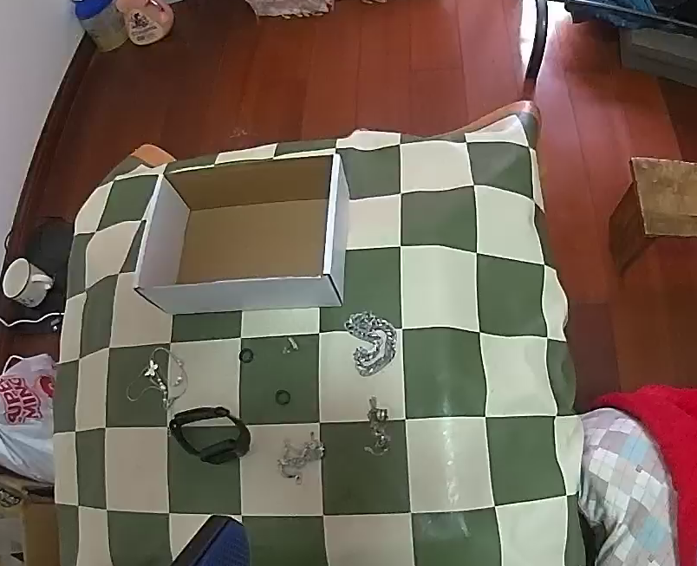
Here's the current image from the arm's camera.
**What's the distance from my viewpoint to the spot at pixel 142,105? Give it in mm. A rough figure will do. Just the number.**
1308

**What's the z-distance of the spot at pixel 471,444 from the camera? Give it in mm. A rough figure will do. Just the number.**
433

**What distance separates the spot at pixel 641,260 from the camera? Give it in mm. A rough figure will do. Just the number.**
953

**If you measured from the camera, would the spot at pixel 562,48 or the spot at pixel 236,358 be closer?**
spot at pixel 236,358

**How far is the spot at pixel 212,68 from where the picture was taken? Give it in mm. A rough figure will do. Just the number.**
1309

**What's the depth of the spot at pixel 549,63 in this frame? Give it in mm. A rough figure will do. Just the number.**
1170

**Measure the straight-line distance from the spot at pixel 142,105 to the spot at pixel 471,444. Give it in mm. A rough figure will do. Just the number.**
1263

